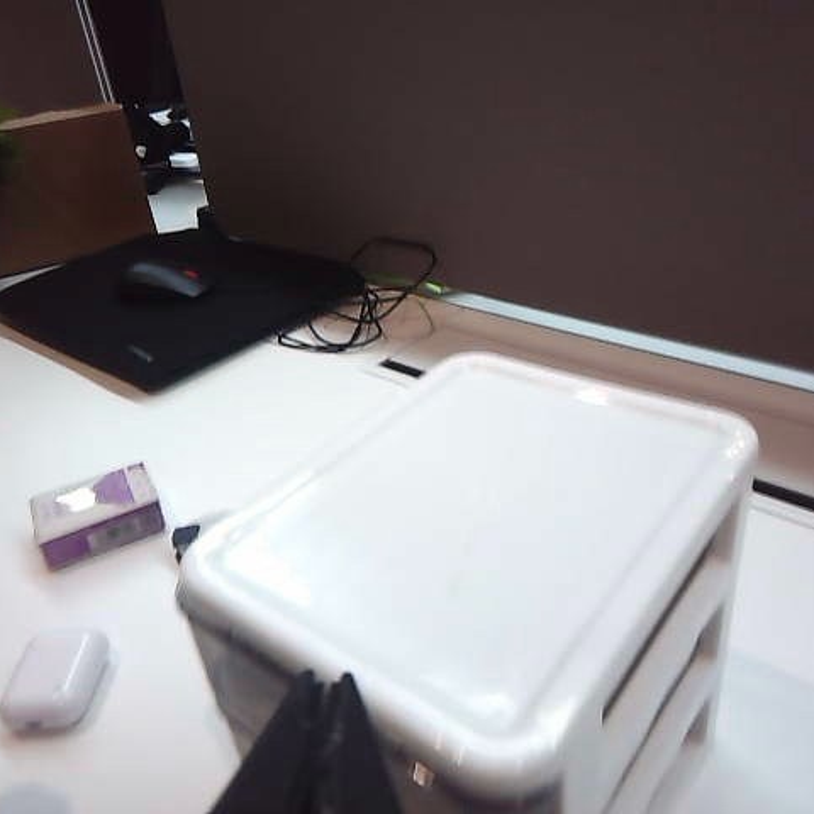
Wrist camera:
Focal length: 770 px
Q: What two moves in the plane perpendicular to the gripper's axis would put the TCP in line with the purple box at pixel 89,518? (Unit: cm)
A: 19.2 cm left, then 23.1 cm down
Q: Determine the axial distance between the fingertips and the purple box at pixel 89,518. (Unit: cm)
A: 30.8 cm
